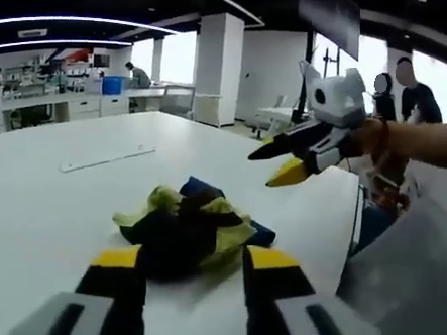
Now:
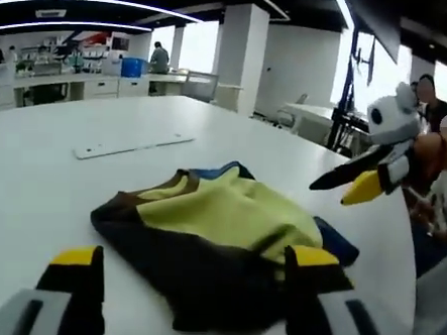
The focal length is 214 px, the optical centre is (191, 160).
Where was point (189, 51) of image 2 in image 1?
[169, 63]
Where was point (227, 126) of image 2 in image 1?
[189, 137]
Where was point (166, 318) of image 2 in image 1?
hidden
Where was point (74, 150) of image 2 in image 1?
[59, 166]
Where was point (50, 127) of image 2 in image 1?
[41, 148]
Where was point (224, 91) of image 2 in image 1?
[204, 100]
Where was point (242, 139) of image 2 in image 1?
[199, 147]
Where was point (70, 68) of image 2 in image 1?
[54, 87]
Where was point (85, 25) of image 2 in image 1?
[66, 43]
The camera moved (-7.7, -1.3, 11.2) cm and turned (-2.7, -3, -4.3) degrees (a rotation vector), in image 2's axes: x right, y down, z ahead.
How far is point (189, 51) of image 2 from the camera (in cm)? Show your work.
Same point in image 1: (169, 63)
Lens distortion: too large to triangulate
Depth by eye ≈ 551.8 cm
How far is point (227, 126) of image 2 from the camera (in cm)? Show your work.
Same point in image 1: (189, 137)
Lens distortion: small
Without the rotation = (189, 137) rotated by (2.7, 3, 4.3) degrees = (202, 127)
Parallax in x = 202 − 227 = -25 px
Pixels from centre = 202 − 191 = 11 px
Depth = (focal length × move right − pixels from centre × move ahead) ÷ parallax = (214 × (-7.7) − 11 × 11.2) ÷ (-25) = (-1647.8 − 123.2) ÷ (-25) = -1771 ÷ (-25) = 70.8 cm
